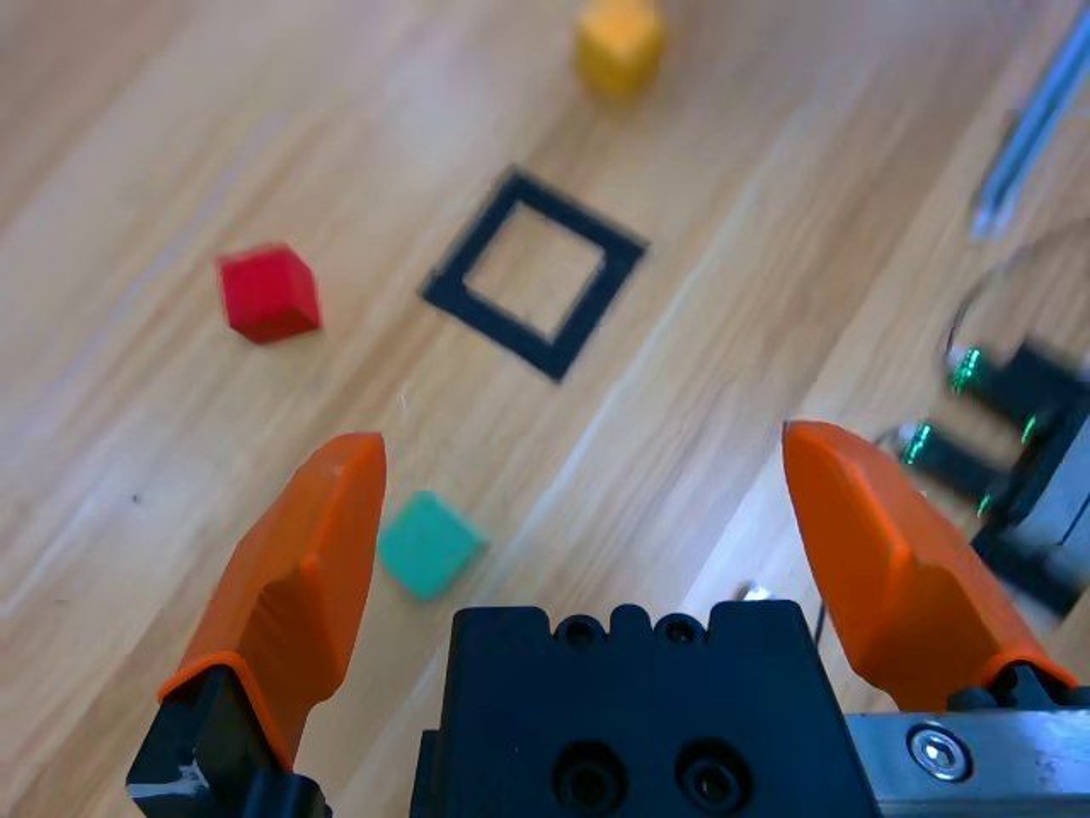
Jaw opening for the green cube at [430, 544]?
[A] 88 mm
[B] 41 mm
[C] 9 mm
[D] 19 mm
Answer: B
